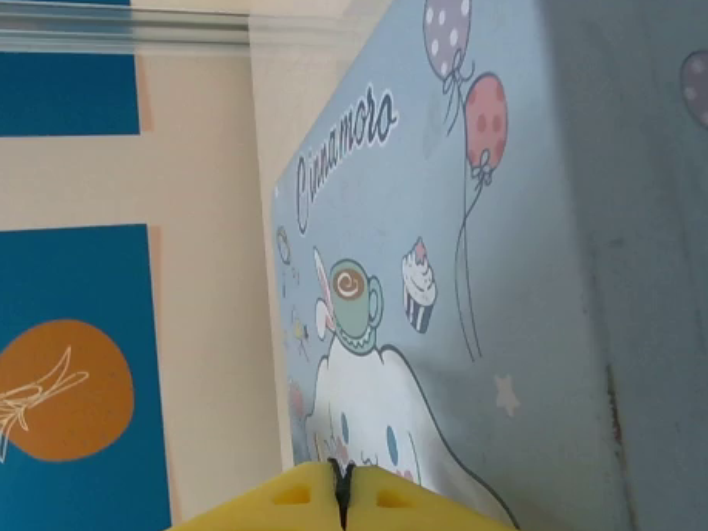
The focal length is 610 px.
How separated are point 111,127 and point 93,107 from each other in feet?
0.101

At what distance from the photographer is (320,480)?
3.24 inches

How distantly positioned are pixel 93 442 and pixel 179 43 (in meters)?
0.484

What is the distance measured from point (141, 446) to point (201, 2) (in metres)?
0.522

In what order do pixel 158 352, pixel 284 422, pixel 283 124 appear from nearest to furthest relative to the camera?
pixel 283 124
pixel 284 422
pixel 158 352

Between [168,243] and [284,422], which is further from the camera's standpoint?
[168,243]

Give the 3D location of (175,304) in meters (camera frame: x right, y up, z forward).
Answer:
(-0.216, -0.047, 0.724)

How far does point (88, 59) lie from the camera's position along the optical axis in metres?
0.710

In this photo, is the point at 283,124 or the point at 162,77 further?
the point at 162,77

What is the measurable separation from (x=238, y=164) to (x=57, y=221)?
221mm

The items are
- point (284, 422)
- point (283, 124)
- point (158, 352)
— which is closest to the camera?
point (283, 124)

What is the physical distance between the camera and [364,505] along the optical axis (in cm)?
7.6

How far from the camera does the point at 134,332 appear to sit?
2.328ft

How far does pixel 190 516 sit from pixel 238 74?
1.791 ft

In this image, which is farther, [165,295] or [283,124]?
[165,295]

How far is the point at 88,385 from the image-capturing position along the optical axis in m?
0.692

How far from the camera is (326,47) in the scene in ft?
1.351

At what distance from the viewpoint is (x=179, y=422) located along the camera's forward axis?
71.9cm

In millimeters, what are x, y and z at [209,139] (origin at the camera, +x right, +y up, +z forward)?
(-179, 155, 747)

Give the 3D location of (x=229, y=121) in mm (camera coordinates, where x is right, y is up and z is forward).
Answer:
(-156, 179, 755)

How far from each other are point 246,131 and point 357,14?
43.1 cm

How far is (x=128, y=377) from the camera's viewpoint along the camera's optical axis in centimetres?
70.5

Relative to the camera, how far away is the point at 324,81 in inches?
16.57
